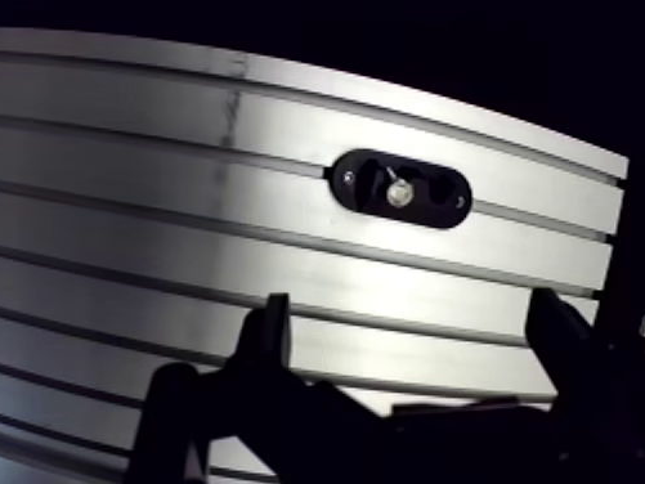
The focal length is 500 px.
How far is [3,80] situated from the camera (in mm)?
308

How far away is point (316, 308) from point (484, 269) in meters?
0.135

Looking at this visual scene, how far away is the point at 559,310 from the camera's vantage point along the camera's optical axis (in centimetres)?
14.3

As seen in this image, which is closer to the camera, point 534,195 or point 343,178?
point 343,178

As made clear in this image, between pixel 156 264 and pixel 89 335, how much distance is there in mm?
83

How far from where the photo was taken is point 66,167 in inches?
12.73

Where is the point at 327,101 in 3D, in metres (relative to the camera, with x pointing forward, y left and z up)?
(0.342, -0.004, 0.100)

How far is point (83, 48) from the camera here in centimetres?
31.3

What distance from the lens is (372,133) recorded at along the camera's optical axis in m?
0.343

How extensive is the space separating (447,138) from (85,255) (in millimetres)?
279

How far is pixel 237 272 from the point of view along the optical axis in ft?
1.138

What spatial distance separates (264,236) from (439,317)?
0.145 metres

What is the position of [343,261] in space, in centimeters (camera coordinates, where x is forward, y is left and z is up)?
(35.4, -1.5, -1.4)

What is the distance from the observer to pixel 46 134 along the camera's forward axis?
318mm

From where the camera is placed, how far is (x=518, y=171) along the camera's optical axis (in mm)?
358

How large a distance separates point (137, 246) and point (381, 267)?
0.581 ft

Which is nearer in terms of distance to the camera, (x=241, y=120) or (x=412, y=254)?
(x=241, y=120)

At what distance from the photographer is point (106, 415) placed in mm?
352

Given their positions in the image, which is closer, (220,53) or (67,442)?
(220,53)

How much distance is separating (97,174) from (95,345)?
0.129m

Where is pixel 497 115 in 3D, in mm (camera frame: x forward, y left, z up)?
(351, -133, 97)
